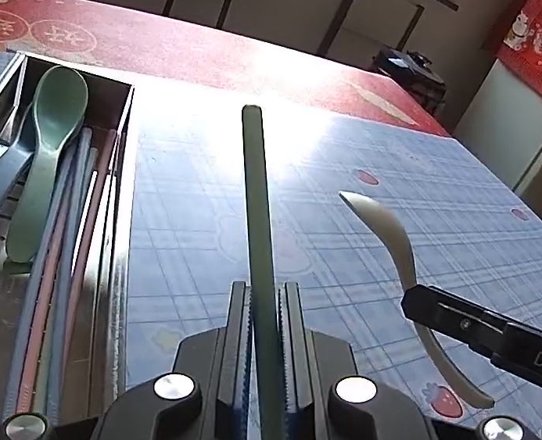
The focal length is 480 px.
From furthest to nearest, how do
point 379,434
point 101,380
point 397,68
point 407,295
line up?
point 397,68
point 407,295
point 101,380
point 379,434

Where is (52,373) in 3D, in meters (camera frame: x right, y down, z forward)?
(-0.089, 0.065, 0.177)

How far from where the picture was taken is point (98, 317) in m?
0.204

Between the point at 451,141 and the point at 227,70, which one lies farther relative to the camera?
the point at 451,141

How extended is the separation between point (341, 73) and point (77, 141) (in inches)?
21.66

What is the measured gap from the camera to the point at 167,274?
25.7 cm

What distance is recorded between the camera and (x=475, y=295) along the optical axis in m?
0.377

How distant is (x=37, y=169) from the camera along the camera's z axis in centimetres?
23.2

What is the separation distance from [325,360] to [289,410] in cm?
1.7

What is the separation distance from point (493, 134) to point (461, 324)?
189.9 centimetres

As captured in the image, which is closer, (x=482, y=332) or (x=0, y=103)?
(x=482, y=332)

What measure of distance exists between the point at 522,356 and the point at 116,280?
0.165 metres

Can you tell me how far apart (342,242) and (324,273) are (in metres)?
0.046

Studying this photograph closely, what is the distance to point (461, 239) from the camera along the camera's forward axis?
450mm

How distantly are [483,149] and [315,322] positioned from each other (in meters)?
1.882

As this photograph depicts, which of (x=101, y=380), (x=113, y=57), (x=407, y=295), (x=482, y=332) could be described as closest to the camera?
(x=101, y=380)

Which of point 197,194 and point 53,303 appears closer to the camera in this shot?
point 53,303

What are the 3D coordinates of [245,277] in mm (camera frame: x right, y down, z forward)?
(-15, 34, 281)

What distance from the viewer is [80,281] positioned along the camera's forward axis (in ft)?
0.721

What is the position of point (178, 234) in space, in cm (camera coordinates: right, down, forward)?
(-5.5, 0.9, 28.7)

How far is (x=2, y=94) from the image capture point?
253 millimetres

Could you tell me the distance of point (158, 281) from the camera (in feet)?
0.820

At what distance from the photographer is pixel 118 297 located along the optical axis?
0.179 meters
